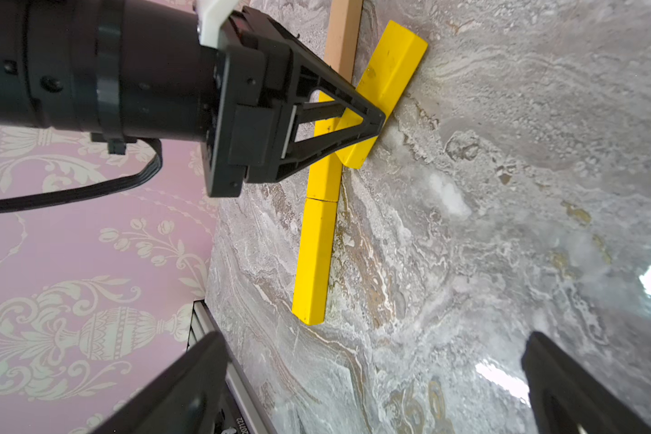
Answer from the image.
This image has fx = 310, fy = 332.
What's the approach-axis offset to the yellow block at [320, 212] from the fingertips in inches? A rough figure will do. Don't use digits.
six inches
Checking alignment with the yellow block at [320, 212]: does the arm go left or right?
left
